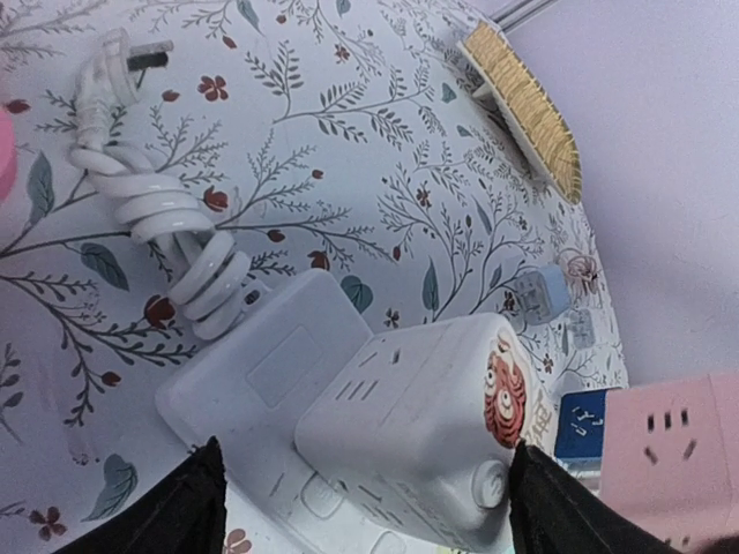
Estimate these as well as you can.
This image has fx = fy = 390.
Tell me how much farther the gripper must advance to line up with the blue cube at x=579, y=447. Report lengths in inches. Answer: Roughly 5 inches.
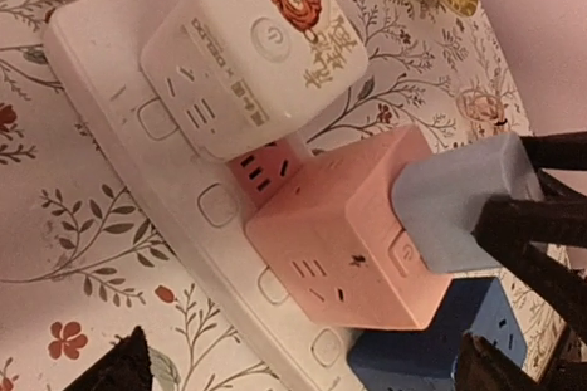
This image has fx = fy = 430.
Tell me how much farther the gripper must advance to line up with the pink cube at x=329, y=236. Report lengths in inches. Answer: Roughly 2 inches.
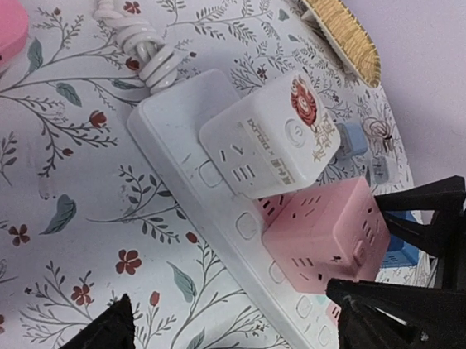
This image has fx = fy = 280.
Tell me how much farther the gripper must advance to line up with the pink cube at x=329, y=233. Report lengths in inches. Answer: Roughly 2 inches.
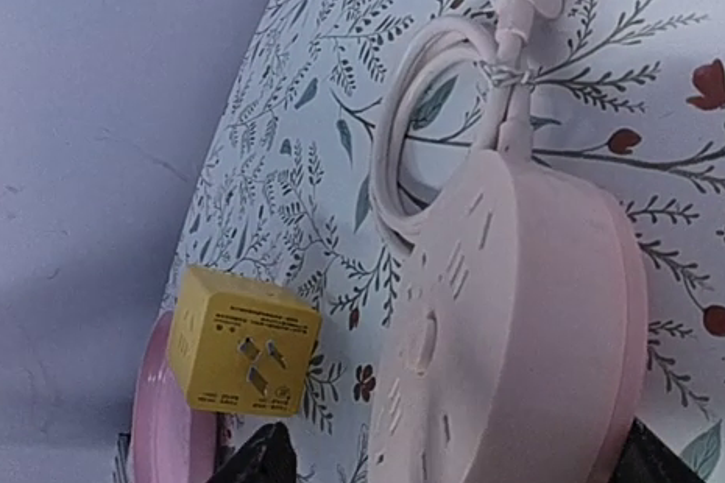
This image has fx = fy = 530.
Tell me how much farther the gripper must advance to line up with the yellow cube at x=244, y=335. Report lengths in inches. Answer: Roughly 4 inches.
